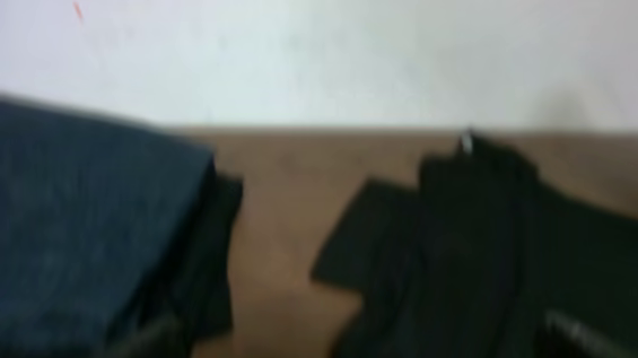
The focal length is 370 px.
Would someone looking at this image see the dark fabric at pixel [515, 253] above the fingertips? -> Yes.
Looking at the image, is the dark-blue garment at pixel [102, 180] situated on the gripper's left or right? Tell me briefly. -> Going by the photo, left.
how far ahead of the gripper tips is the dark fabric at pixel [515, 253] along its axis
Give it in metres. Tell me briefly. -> About 0.320 meters along the axis.
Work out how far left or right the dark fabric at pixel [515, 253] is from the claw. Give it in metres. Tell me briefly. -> Looks like 0.193 meters right.
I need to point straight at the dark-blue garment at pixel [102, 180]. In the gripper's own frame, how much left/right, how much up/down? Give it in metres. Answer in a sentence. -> Move the gripper 0.219 meters left and 0.044 meters down.
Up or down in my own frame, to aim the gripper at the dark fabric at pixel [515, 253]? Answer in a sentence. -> In the gripper frame, the vertical direction toward the dark fabric at pixel [515, 253] is down.
